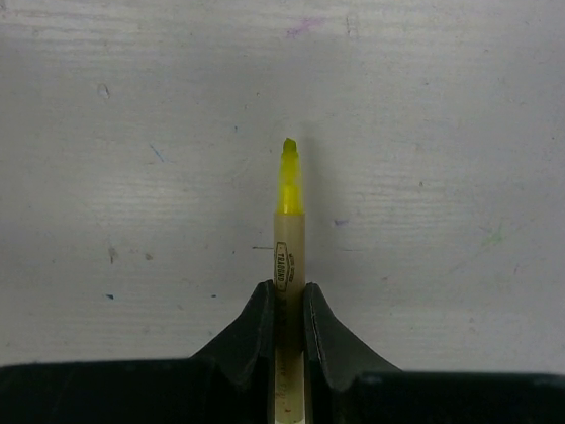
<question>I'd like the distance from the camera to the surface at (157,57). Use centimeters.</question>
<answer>13.8 cm</answer>
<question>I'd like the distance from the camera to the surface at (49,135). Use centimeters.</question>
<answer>14.9 cm</answer>
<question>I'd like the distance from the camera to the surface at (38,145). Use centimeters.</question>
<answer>15.0 cm</answer>
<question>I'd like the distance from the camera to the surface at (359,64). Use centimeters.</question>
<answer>13.7 cm</answer>
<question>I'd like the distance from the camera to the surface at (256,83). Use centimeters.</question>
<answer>14.0 cm</answer>
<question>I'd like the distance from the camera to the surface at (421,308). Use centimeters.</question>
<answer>16.9 cm</answer>
